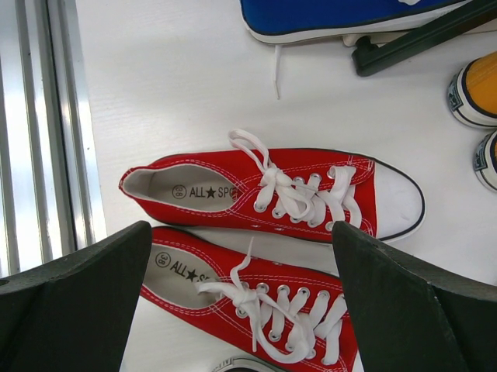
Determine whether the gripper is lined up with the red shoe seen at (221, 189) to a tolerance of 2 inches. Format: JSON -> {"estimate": false}
